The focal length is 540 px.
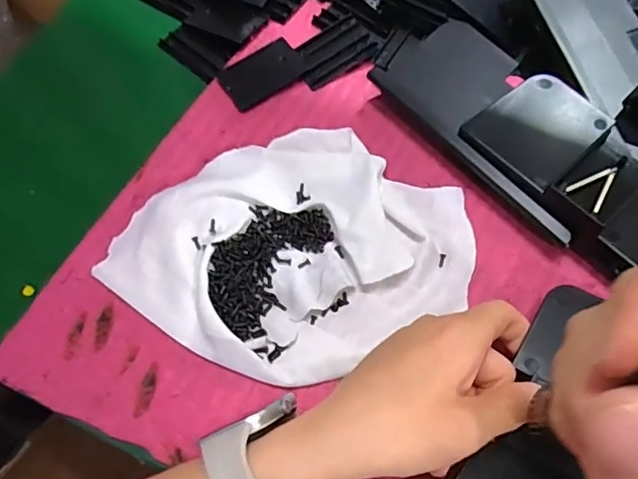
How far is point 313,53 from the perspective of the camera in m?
0.39

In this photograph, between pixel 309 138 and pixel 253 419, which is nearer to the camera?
pixel 253 419

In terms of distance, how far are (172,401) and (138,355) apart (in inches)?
1.34

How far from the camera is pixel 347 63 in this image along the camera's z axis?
39.2cm

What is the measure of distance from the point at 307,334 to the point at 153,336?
0.09 meters

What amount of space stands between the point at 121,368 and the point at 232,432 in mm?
111

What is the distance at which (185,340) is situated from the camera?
1.011 ft

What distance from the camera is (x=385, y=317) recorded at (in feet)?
1.01

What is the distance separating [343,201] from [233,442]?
15.5cm

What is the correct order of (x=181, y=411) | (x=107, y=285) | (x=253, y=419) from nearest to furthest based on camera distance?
(x=253, y=419), (x=181, y=411), (x=107, y=285)

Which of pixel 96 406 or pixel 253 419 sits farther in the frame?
pixel 96 406

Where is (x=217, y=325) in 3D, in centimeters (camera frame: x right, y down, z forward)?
(-5.5, 4.9, 30.3)

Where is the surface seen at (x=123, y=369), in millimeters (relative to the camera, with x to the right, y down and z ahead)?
(-110, 76, 314)

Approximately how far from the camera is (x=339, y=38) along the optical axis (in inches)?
15.54

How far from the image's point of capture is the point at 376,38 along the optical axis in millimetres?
393

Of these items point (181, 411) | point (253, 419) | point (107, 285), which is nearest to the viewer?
point (253, 419)

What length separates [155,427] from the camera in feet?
0.98

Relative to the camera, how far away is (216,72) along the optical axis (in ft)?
1.32

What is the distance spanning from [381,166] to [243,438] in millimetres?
182

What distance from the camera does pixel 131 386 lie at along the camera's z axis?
1.010 feet

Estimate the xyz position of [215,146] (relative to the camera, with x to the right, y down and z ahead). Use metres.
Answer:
(-0.066, -0.059, 0.373)

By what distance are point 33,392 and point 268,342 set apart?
0.438 ft

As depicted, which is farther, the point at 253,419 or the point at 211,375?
the point at 211,375
